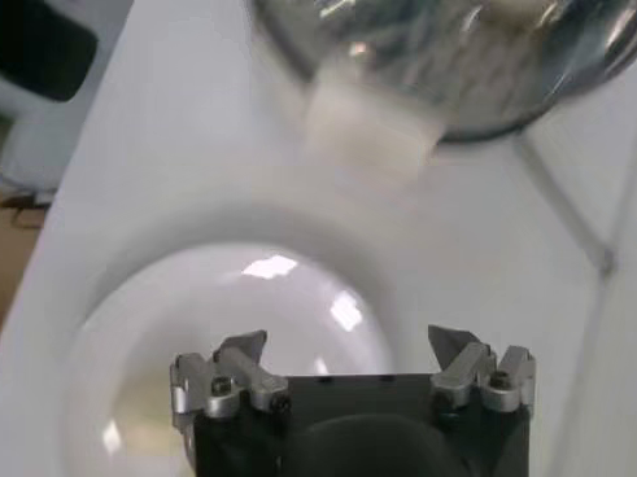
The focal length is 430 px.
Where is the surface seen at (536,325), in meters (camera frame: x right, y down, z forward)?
(0.260, 0.105, 0.495)

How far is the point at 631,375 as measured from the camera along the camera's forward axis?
0.507m

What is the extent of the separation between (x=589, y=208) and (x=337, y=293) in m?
0.339

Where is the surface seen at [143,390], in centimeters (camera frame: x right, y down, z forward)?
(-16.8, 14.7, 41.5)

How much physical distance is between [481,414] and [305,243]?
1.060ft

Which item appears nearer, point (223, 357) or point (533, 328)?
point (223, 357)

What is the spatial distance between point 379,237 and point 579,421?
0.330m

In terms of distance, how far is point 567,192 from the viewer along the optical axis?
512mm

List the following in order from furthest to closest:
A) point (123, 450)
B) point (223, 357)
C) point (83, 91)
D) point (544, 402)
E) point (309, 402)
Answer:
point (83, 91) → point (544, 402) → point (123, 450) → point (223, 357) → point (309, 402)

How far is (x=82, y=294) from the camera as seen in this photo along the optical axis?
16.59 inches

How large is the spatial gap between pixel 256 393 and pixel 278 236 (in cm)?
30.7

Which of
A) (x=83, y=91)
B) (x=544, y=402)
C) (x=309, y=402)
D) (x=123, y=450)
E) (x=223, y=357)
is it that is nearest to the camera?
(x=309, y=402)

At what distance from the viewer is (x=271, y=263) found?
440 mm

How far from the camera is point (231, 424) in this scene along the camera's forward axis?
5.59 inches

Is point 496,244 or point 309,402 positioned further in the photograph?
point 496,244

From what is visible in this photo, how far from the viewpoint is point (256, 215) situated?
0.450m

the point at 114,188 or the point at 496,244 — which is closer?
the point at 114,188

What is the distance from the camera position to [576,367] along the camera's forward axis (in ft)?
1.637

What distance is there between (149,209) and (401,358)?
12.11 inches

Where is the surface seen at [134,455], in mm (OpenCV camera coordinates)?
(-176, 208, 410)

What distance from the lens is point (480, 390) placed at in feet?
0.509

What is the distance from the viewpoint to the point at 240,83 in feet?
1.495

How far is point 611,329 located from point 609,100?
11.42 inches
